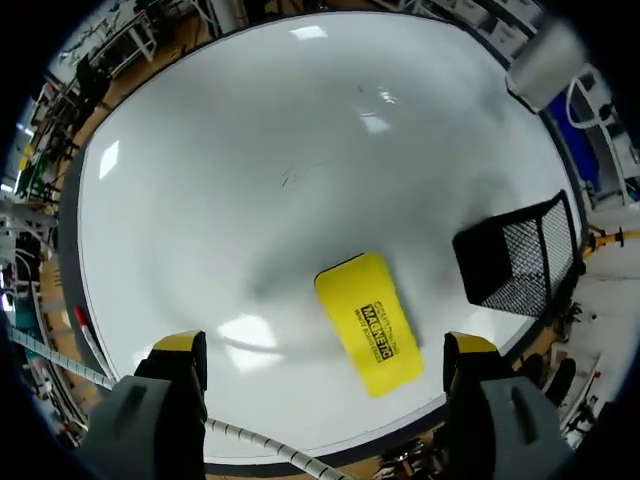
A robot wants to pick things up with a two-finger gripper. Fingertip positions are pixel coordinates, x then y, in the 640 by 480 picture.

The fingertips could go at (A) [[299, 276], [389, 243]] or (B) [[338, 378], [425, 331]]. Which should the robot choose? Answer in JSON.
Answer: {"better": "B", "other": "off_balance"}

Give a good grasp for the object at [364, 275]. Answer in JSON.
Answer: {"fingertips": [[328, 345], [409, 305]]}

